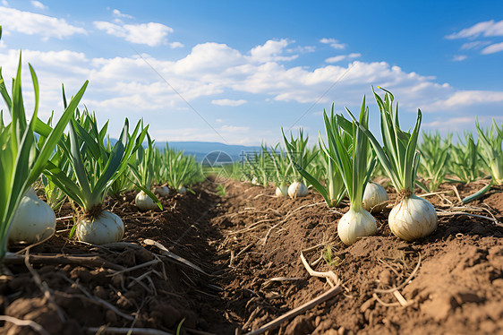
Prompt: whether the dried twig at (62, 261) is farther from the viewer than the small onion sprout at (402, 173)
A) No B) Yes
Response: A) No

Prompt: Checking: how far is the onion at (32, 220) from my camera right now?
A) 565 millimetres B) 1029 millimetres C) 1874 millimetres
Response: A) 565 millimetres

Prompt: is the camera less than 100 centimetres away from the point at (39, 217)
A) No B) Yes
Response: B) Yes

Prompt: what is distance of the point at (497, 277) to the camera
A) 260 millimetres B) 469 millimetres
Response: B) 469 millimetres

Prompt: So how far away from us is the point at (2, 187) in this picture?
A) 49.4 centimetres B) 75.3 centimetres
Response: A) 49.4 centimetres

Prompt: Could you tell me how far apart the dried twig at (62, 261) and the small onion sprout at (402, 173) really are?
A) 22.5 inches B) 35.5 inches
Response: A) 22.5 inches

